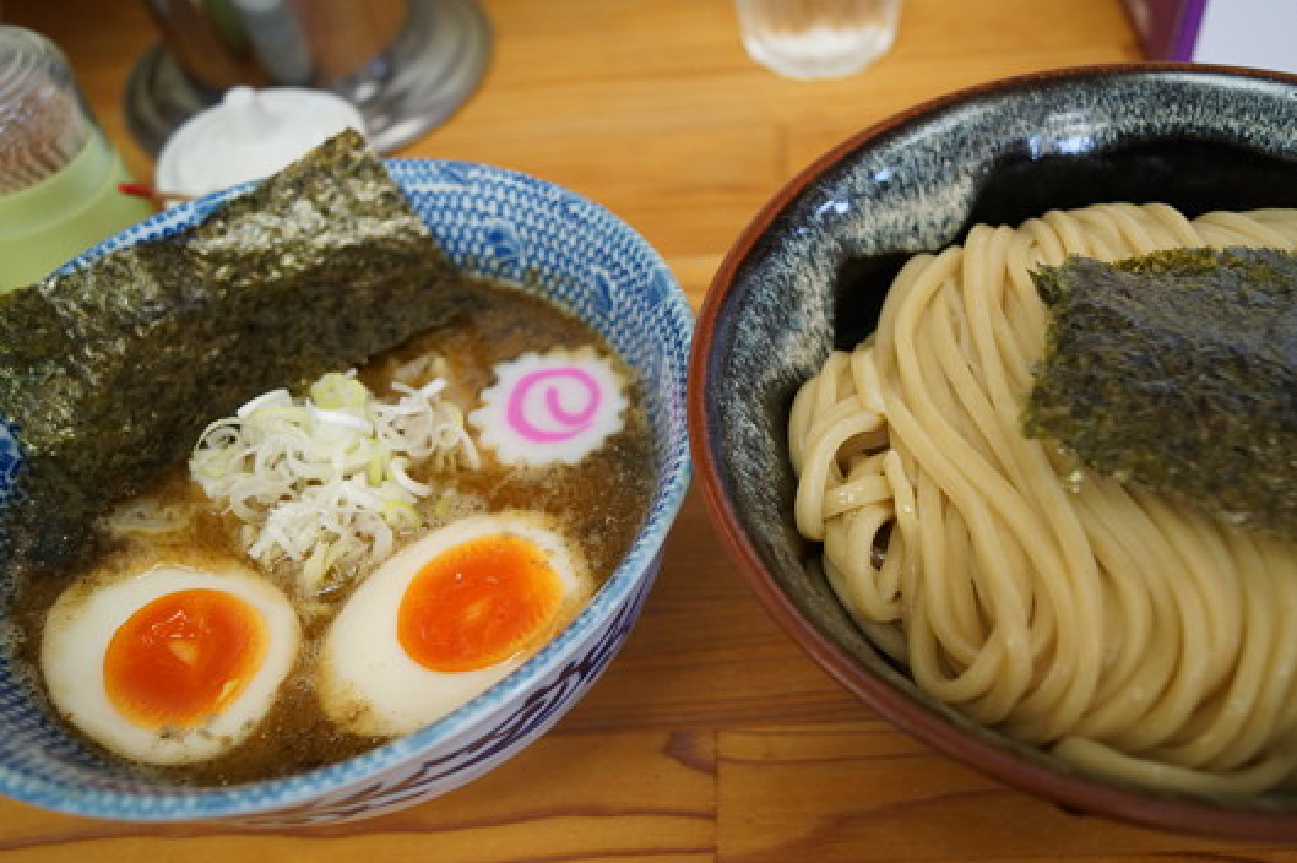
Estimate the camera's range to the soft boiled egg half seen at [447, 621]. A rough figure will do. It's about 25 centimeters away.
